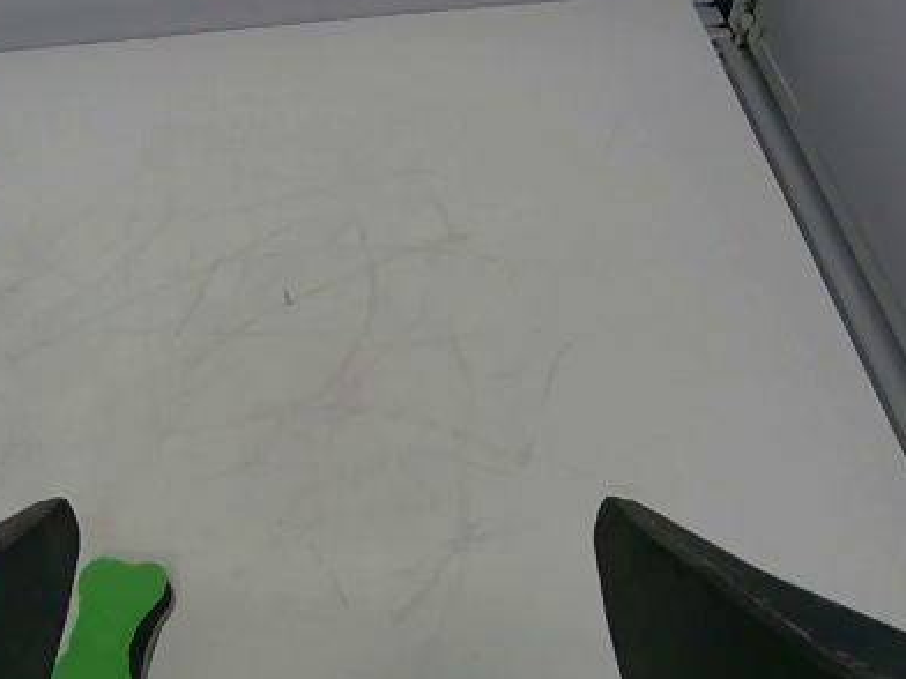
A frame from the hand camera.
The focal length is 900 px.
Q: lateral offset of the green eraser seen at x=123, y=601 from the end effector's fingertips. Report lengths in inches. It's 3.6 inches left.
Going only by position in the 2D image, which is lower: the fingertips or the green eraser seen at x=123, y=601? In the 2D image, the green eraser seen at x=123, y=601 appears lower than the fingertips.
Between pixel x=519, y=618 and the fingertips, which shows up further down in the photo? Pixel x=519, y=618 is further down in the photo.
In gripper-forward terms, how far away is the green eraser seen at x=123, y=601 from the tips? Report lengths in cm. 10.0 centimetres or so.
